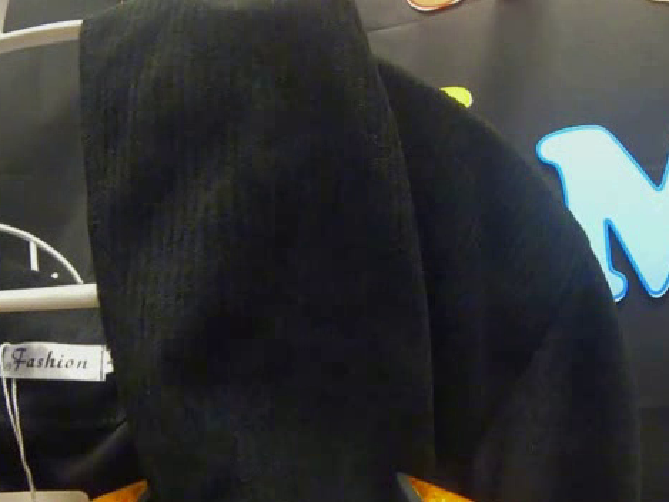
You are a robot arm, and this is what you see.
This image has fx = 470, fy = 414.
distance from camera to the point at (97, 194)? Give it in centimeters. 10.2 cm
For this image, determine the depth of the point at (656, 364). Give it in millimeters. 492 mm
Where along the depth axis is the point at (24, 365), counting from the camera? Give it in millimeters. 149 mm
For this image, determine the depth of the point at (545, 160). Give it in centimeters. 61.8 cm
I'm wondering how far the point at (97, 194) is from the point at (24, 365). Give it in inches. 4.2 in
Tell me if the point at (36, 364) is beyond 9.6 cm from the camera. Yes
